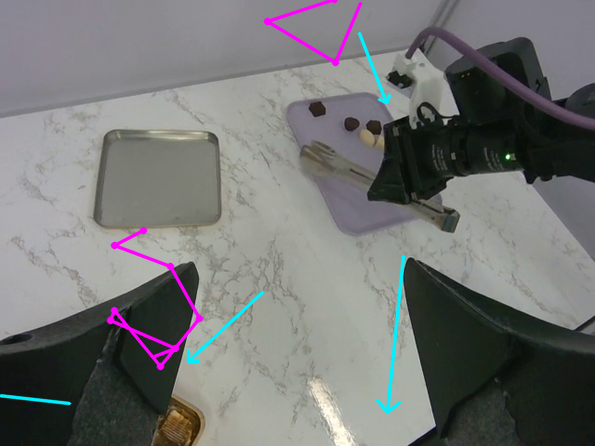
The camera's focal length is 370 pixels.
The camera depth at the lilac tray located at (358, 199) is 64.8 cm.
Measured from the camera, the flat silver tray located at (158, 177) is 59.2 cm away.
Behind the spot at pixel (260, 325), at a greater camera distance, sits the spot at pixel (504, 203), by 20.6 cm.
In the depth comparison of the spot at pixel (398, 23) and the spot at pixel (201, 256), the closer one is the spot at pixel (201, 256).
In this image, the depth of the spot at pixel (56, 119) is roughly 60.5 cm.
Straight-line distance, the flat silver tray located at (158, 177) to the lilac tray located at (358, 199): 34.1 cm.
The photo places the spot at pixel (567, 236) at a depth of 71.5 cm.
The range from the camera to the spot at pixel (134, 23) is 57.1 cm.
